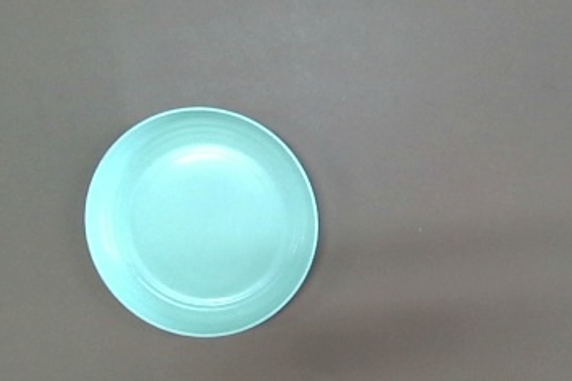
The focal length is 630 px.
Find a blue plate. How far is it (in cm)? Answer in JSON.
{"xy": [202, 221], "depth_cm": 55.3}
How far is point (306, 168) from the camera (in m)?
0.551
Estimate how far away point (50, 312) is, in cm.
56.9
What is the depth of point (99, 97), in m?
0.541
